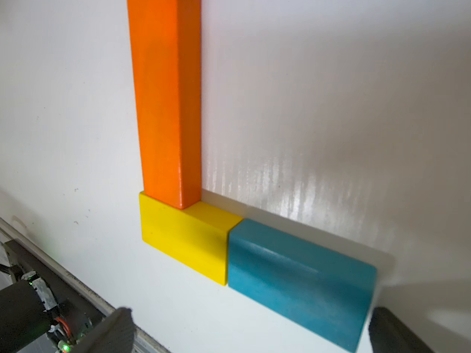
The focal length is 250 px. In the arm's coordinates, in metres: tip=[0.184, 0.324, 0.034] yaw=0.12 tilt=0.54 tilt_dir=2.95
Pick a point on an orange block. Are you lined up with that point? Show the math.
Orange block: at (165, 91)
Spot straight below the gripper: (267, 296)
Offset right in the image ≈ -0.050 m
Offset up in the image ≈ 0.081 m
Image right, in the arm's axes = (cos(yaw), sin(yaw)) = (cos(0.12), sin(0.12)) = (0.993, 0.120)
Image up, in the arm's axes = (-sin(yaw), cos(yaw)) = (-0.120, 0.993)
Move = offset right × image right + offset up × image up = -0.050 × (0.993, 0.120) + 0.081 × (-0.120, 0.993) = (-0.059, 0.074) m
Target = tip + move = (0.184, 0.324) + (-0.059, 0.074) = (0.125, 0.398) m
Distance to move = √((-0.059)² + 0.074²) = 0.095 m
Lined up (within 0.02 m)? 0.095 ≥ 0.02, so no
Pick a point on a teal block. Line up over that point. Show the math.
Teal block: at (300, 284)
Spot straight below the gripper: (267, 296)
Offset right in the image ≈ 0.014 m
Offset up in the image ≈ 0.011 m
Image right, in the arm's axes = (cos(yaw), sin(yaw)) = (cos(0.12), sin(0.12)) = (0.993, 0.120)
Image up, in the arm's axes = (-sin(yaw), cos(yaw)) = (-0.120, 0.993)
Move = offset right × image right + offset up × image up = 0.014 × (0.993, 0.120) + 0.011 × (-0.120, 0.993) = (0.013, 0.013) m
Target = tip + move = (0.184, 0.324) + (0.013, 0.013) = (0.197, 0.337) m
Distance to move = √(0.013² + 0.013²) = 0.018 m
Lined up to begin with (within 0.02 m)? 0.018 < 0.02, so yes
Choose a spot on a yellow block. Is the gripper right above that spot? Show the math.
Yellow block: at (185, 242)
Spot straight below the gripper: (267, 296)
Offset right in the image ≈ -0.047 m
Offset up in the image ≈ 0.013 m
Image right, in the arm's axes = (cos(yaw), sin(yaw)) = (cos(0.12), sin(0.12)) = (0.993, 0.120)
Image up, in the arm's axes = (-sin(yaw), cos(yaw)) = (-0.120, 0.993)
Move = offset right × image right + offset up × image up = -0.047 × (0.993, 0.120) + 0.013 × (-0.120, 0.993) = (-0.048, 0.007) m
Target = tip + move = (0.184, 0.324) + (-0.048, 0.007) = (0.136, 0.331) m
Distance to move = √((-0.048)² + 0.007²) = 0.049 m
Lined up (within 0.02 m)? 0.049 ≥ 0.02, so no
